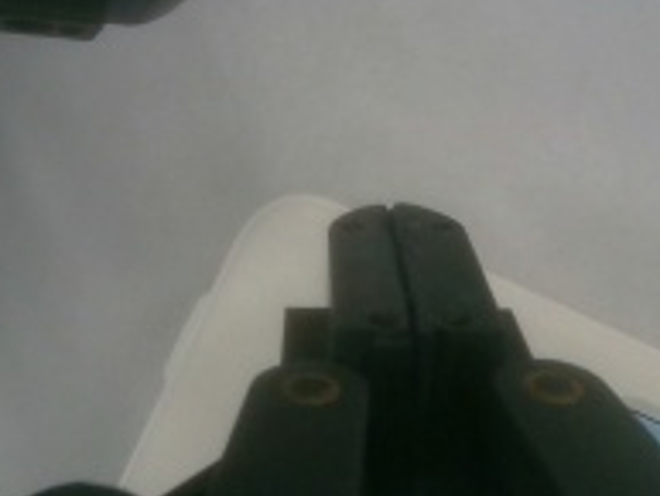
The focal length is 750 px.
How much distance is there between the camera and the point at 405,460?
79 millimetres

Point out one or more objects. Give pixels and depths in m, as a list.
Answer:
- power strip (237, 319): 0.123 m

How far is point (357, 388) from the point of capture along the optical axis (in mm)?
70

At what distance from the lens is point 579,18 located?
14.7cm

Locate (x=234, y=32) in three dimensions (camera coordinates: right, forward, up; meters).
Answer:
(-0.021, 0.160, 0.047)

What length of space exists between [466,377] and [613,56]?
0.096 meters

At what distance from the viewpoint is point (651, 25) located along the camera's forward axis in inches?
5.71

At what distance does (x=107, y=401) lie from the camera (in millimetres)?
157

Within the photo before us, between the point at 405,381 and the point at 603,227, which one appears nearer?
the point at 405,381

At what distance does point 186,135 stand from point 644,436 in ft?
0.391

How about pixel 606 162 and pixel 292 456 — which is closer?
pixel 292 456

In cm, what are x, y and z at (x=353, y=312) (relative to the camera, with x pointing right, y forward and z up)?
(0.2, 7.7, -0.7)

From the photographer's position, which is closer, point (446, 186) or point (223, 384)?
point (223, 384)

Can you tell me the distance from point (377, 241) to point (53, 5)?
5.1cm

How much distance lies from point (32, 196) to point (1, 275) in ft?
0.061

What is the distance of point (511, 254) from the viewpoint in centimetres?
14.7

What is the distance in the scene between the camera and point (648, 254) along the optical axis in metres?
0.142

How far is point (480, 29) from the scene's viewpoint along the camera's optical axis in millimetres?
151
